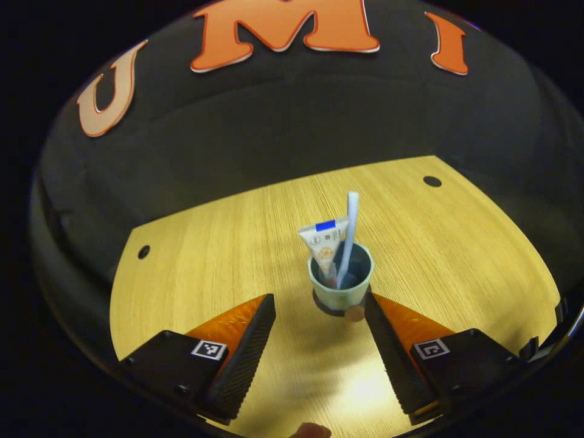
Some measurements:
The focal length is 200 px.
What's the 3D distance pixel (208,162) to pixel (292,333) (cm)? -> Roughly 43.7 centimetres.
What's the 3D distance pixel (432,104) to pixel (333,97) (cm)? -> Roughly 27.6 centimetres.
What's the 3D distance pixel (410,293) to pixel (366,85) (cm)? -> Roughly 47.2 centimetres.
